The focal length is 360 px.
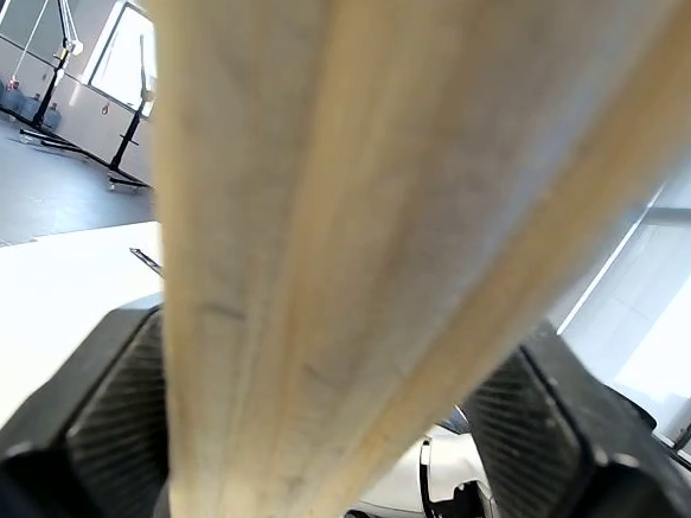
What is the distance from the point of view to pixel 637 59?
0.044m

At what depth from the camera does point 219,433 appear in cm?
6.3

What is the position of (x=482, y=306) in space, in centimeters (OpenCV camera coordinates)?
(2.1, 0.7, 5.5)

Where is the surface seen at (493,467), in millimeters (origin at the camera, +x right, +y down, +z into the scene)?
(28, 39, 66)

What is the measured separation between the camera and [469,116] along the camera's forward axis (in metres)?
0.041

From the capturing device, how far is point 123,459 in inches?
2.17

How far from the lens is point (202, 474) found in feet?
0.228

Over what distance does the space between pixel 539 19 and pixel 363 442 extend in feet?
0.222

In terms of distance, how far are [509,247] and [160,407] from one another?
0.066 m

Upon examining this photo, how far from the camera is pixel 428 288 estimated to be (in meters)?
0.050

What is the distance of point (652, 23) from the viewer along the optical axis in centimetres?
4.2

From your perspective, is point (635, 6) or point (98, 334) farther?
point (98, 334)

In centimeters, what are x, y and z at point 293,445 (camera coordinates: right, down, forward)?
(-1.0, 3.5, 6.5)

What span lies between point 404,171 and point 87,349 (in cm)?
5.8

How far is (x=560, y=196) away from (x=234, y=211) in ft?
0.143

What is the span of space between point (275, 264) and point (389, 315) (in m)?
0.017

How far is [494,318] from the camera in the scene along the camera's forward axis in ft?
0.184

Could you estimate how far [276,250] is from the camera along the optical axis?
4.7cm
